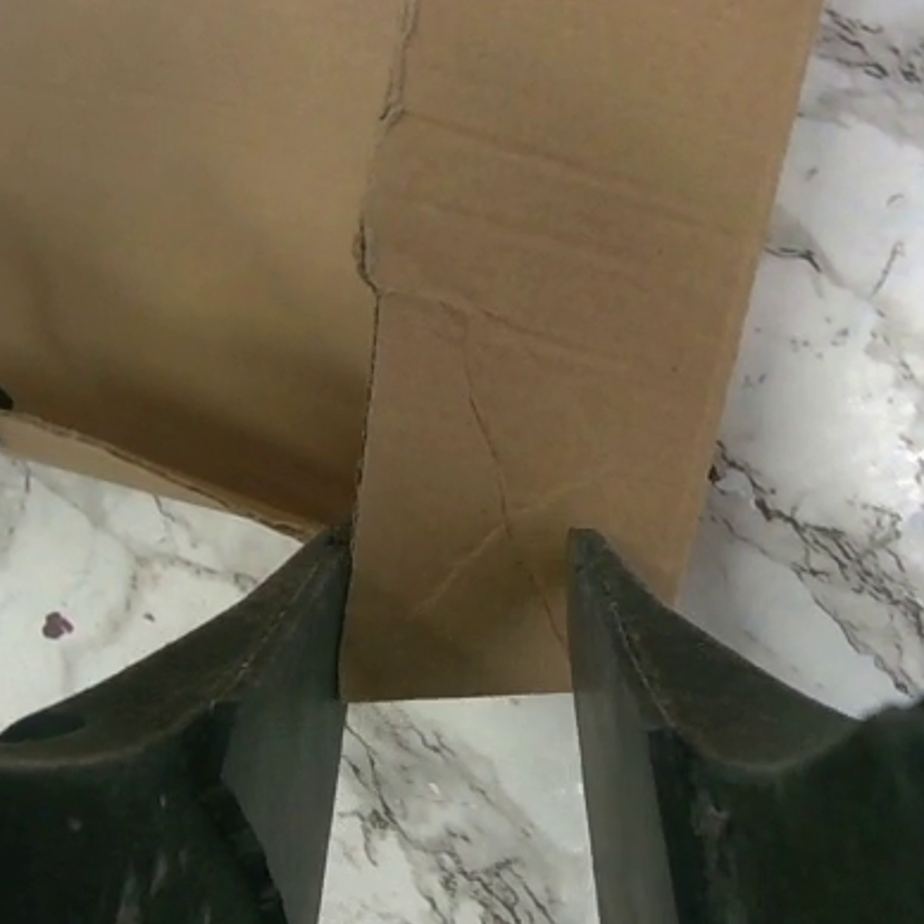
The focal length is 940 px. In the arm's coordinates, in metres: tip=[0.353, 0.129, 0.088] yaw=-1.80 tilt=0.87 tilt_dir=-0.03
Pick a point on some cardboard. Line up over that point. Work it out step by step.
Cardboard: at (179, 117)
Where the gripper would land: (466, 550)
Error right in the picture ~ -0.091 m
Error up in the picture ~ 0.096 m
Picture right, in the arm's axes = (cos(yaw), sin(yaw)) = (cos(-1.80), sin(-1.80)) = (-0.227, -0.974)
Picture up, in the arm's axes = (-sin(yaw), cos(yaw)) = (0.974, -0.227)
Move = error right * picture right + error up * picture up = -0.091 * (-0.227, -0.974) + 0.096 * (0.974, -0.227) = (0.114, 0.067) m
Goal = tip + move = (0.353, 0.129) + (0.114, 0.067) = (0.467, 0.196) m
Distance to move = sqrt(0.114**2 + 0.067**2) = 0.132 m
Lined up to begin with (within 0.02 m)? 0.132 >= 0.02, so no
